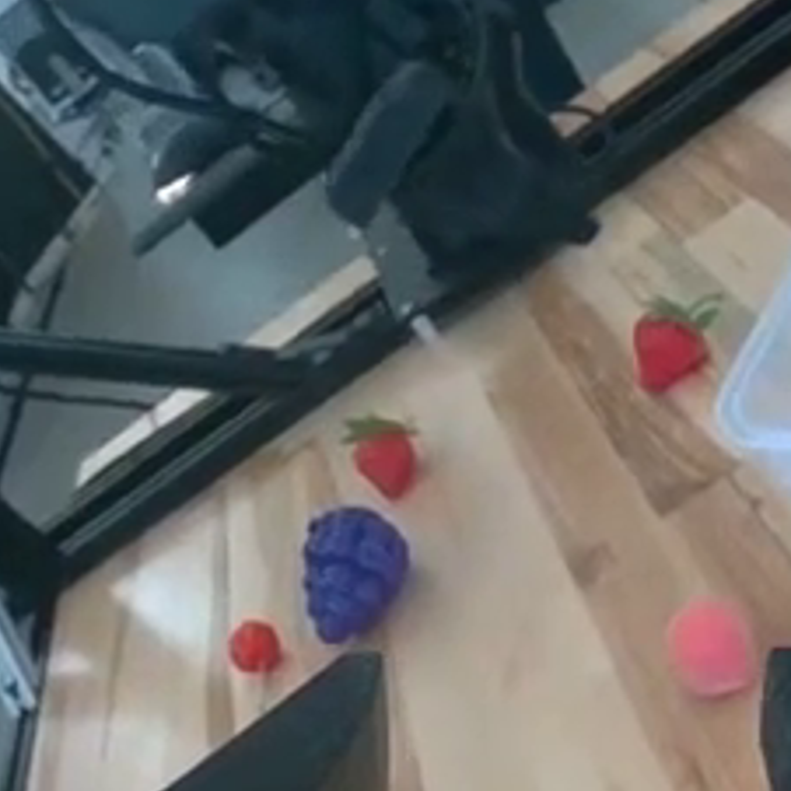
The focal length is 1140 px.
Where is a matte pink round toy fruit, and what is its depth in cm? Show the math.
Location: (712, 642)
Edge pixels: (712, 600), (712, 694)
Size in the image = 694 - 600 = 94 px
Actual size ≈ 3.1 cm
Distance = focal length * actual size / size in the image = 1140 * 3.1 / 94 = 37.6 cm
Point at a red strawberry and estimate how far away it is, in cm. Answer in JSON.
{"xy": [383, 453], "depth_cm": 59.1}
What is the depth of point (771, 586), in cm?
40.8
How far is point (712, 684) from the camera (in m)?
0.38
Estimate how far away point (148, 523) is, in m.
0.75
